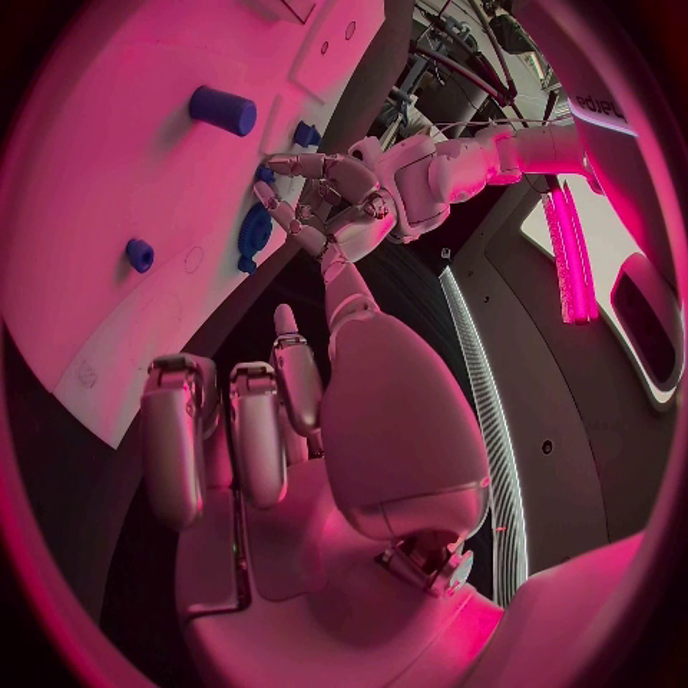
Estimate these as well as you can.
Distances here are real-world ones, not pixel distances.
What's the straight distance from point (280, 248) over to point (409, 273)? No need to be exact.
Approximately 161 centimeters.
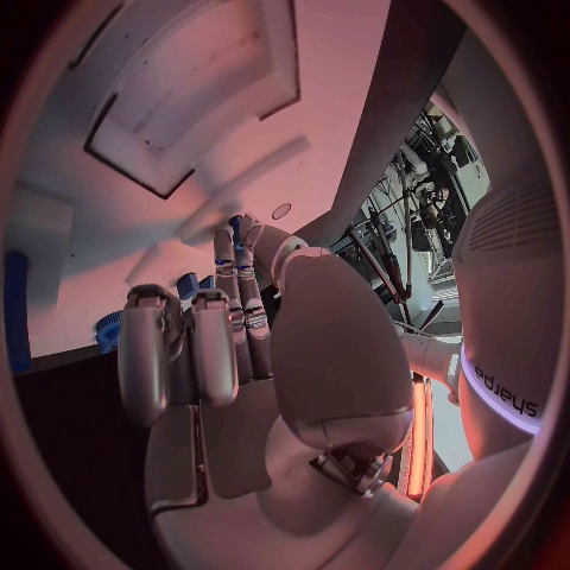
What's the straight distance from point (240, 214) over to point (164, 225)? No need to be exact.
Approximately 6 centimeters.
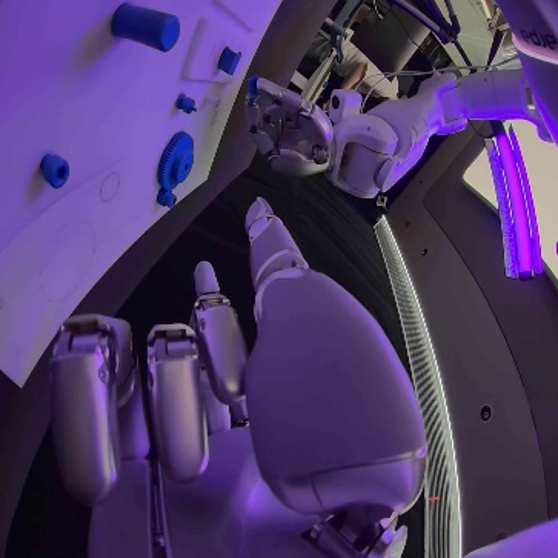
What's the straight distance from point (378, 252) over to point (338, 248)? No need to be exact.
Approximately 93 centimeters.
